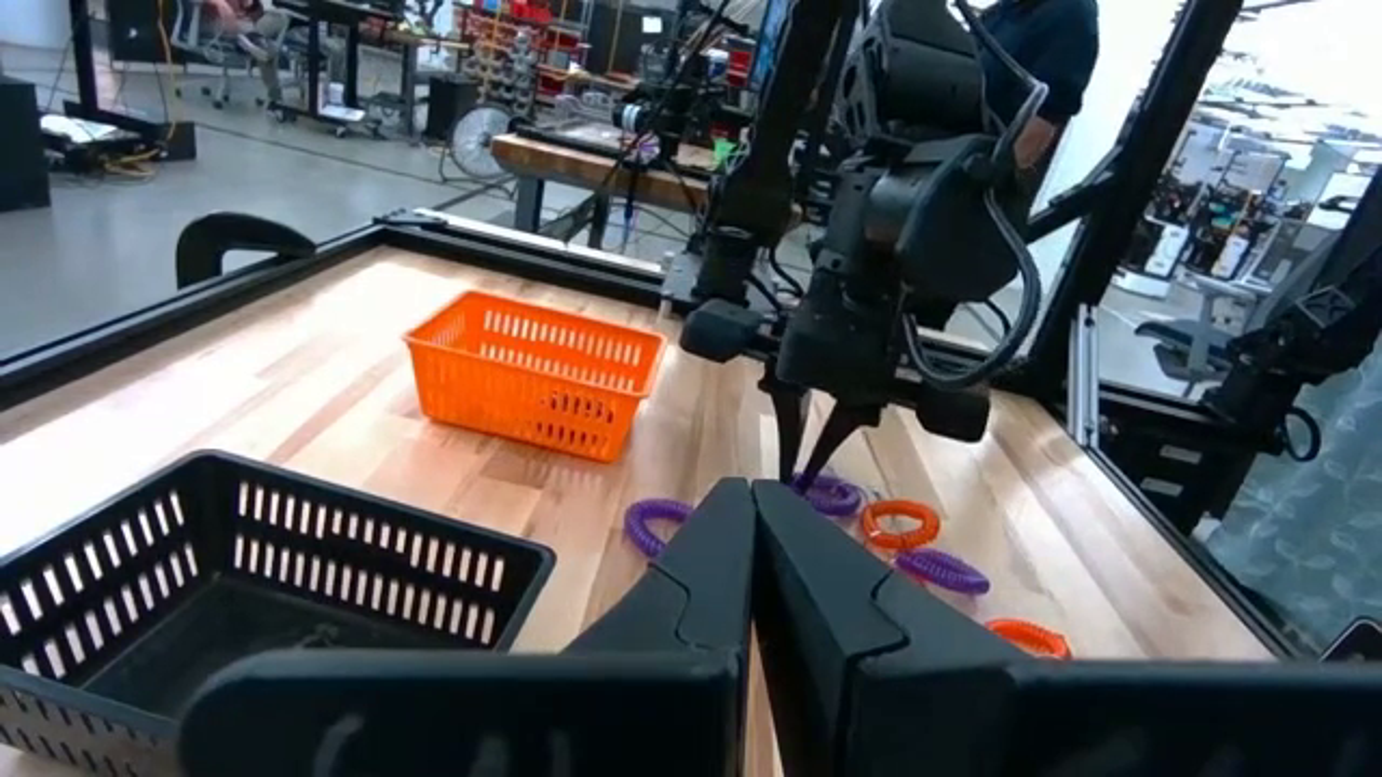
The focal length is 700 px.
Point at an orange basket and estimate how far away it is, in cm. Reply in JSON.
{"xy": [534, 374], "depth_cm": 41.7}
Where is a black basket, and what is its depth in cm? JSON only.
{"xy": [242, 560], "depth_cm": 29.3}
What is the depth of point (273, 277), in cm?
57.2
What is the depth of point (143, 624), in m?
0.261
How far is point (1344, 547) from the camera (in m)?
2.324
